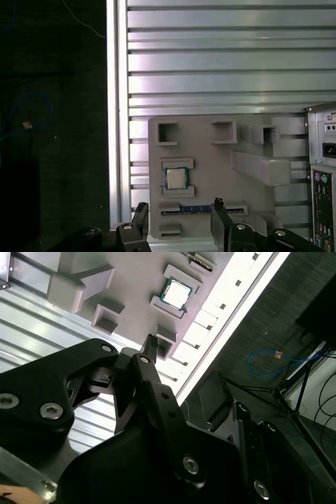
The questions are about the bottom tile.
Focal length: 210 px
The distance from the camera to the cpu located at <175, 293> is 30.7 centimetres.
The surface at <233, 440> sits 9.8 centimetres from the camera.
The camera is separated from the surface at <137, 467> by 6.5 centimetres.
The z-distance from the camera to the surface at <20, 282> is 32.4 centimetres.
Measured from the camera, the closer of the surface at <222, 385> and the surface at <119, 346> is the surface at <222, 385>.
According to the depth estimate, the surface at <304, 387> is 111.3 centimetres from the camera.
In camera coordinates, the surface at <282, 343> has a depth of 125.6 centimetres.
